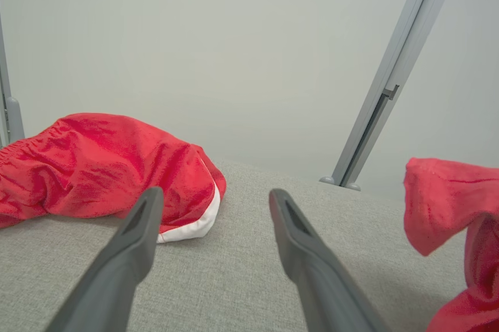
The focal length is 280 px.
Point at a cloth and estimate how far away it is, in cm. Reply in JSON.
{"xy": [75, 172], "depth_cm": 25.6}
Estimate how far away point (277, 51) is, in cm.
65.4
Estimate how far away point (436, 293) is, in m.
0.268
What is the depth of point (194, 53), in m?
0.691
